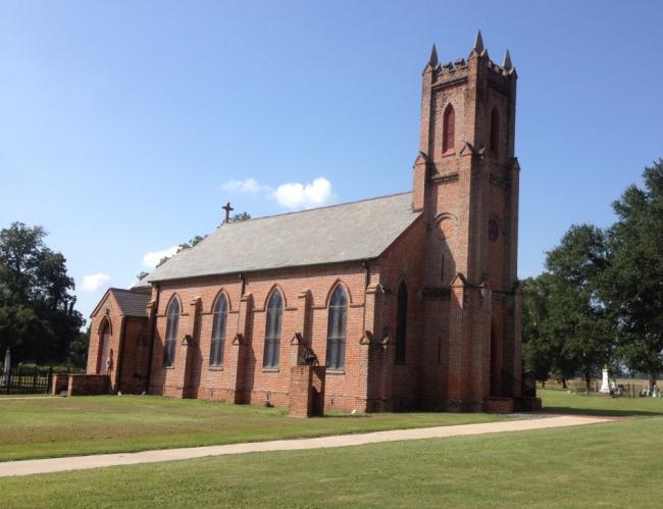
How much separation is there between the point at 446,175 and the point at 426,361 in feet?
29.2

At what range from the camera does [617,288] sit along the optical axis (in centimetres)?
4359

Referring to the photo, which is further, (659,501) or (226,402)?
(226,402)

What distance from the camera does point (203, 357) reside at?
122 feet

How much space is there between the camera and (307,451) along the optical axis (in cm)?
1414

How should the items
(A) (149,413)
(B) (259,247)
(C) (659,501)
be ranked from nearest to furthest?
(C) (659,501)
(A) (149,413)
(B) (259,247)

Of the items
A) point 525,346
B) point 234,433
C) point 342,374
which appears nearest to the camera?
point 234,433

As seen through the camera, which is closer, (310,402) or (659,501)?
(659,501)

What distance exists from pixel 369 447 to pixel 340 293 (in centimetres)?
1597

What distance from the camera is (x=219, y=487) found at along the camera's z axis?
9773 mm

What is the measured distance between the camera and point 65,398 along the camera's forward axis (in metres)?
33.7

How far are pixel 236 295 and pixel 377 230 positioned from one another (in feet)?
29.4

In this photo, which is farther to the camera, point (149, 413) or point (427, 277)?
point (427, 277)

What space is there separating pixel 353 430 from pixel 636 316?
32.1 meters

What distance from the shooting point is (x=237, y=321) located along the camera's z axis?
35.7 metres

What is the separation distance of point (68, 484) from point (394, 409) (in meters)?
20.8

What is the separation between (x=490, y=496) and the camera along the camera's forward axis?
965 cm

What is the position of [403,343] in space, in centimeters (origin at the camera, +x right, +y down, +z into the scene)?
(329, 406, 3069)

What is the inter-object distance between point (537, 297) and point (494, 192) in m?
48.4

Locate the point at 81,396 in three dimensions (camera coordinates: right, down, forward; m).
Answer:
(-13.60, 7.70, 36.47)

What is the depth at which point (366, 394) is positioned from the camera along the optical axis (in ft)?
91.5

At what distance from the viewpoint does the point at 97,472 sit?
10.9 meters

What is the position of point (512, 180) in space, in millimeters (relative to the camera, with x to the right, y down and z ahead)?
(9118, -3750, 33812)
